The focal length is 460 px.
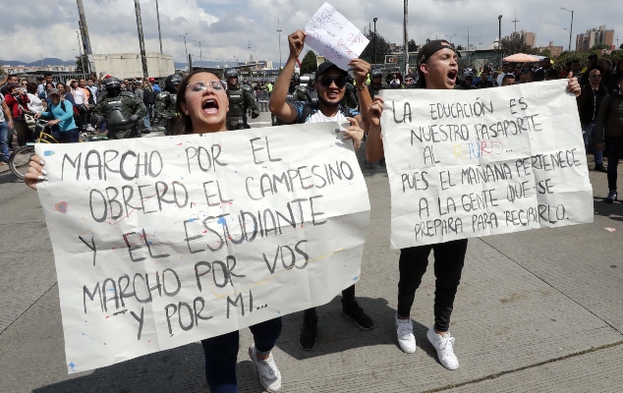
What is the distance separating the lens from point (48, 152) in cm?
193

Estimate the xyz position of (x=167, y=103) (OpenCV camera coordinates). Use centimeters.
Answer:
(-293, -189, 929)

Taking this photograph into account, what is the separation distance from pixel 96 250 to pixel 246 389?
1.20m

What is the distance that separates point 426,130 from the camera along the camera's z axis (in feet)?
8.56

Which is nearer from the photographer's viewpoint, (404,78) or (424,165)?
(424,165)

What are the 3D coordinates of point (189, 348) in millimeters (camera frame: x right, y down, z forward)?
(-811, 1006, 3023)

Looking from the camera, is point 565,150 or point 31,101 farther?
point 31,101

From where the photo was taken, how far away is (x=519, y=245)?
14.9ft

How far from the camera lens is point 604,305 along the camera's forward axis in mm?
3303

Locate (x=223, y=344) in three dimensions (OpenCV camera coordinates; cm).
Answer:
(-41, 69, 212)

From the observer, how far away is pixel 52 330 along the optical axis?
3248 millimetres

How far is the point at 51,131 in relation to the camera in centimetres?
935

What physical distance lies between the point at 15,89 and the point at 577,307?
43.0 feet

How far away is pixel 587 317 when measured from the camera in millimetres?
3137

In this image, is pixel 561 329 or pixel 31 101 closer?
pixel 561 329

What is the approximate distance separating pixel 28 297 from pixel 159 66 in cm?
4527

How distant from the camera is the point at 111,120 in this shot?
7.98 metres

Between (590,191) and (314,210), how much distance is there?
182cm

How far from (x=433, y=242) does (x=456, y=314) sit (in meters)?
0.98

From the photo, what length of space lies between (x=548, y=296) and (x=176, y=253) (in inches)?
112

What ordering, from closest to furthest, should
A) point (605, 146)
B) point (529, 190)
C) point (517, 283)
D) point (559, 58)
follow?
point (529, 190), point (517, 283), point (605, 146), point (559, 58)

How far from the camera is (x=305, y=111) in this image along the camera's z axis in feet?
9.58

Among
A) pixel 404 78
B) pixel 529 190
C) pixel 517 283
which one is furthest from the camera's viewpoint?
pixel 404 78
